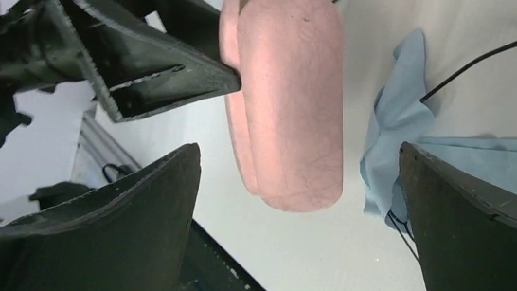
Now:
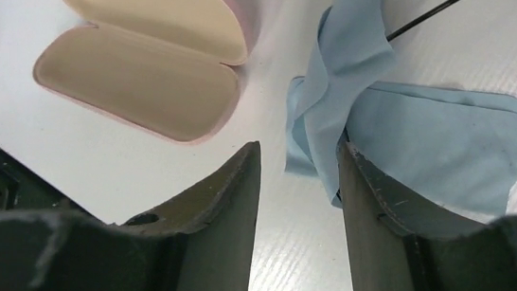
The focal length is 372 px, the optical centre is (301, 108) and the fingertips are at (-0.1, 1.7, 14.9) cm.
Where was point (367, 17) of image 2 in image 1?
[411, 89]
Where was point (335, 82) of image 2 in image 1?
[386, 134]
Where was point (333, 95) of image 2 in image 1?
[385, 142]
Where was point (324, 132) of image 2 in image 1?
[379, 168]
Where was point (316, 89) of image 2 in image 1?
[370, 139]
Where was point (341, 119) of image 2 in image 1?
[393, 160]
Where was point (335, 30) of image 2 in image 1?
[387, 101]
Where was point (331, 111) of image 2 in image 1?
[384, 154]
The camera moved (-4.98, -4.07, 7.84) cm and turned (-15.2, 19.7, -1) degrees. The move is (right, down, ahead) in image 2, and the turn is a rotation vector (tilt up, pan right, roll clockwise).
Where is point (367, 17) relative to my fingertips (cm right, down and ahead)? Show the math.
Match in image 1: (411, 89)
Lens distortion: small
Corrected for the turn = (411, 89) rotated by (15.2, -19.7, 1) degrees = (283, -11)
Disparity in x = 283 - 367 = -84 px
Pixels from centre = 283 - 301 = -18 px
Depth = (focal length · move right - pixels from centre · move ahead) / disparity = (372 · (-4.98) - (-18) · 7.84) / (-84) = (-1852.56 - (-141.12)) / (-84) = -1711.44 / (-84) = 20.4 cm
Right of the camera = (x - centre x) · depth / focal length = (367 - 301) · 20.4 / 372 = 3.6 cm
Down from the camera = (y - centre y) · depth / focal length = (17 - 108) · 20.4 / 372 = -5.0 cm
Offset = (right, down, depth) - fingertips = (3.6, -5.0, 20.4) - (-0.1, 1.7, 14.9) = (3.7, -6.7, 5.5) cm
If I closed now, would that point be between the fingertips? no
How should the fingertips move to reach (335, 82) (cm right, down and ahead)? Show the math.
Match in image 1: (386, 134)
Lens distortion: small
Corrected for the turn = (386, 134) rotated by (15.2, -19.7, 1) degrees = (256, 34)
Disparity in x = 256 - 335 = -79 px
Pixels from centre = 256 - 301 = -45 px
Depth = (focal length · move right - pixels from centre · move ahead) / disparity = (372 · (-4.98) - (-45) · 7.84) / (-79) = (-1852.56 - (-352.8)) / (-79) = -1499.76 / (-79) = 19.0 cm
Right of the camera = (x - centre x) · depth / focal length = (335 - 301) · 19.0 / 372 = 1.7 cm
Down from the camera = (y - centre y) · depth / focal length = (82 - 108) · 19.0 / 372 = -1.3 cm
Offset = (right, down, depth) - fingertips = (1.7, -1.3, 19.0) - (-0.1, 1.7, 14.9) = (1.8, -3.0, 4.1) cm
If I closed now, would that point be between the fingertips? no
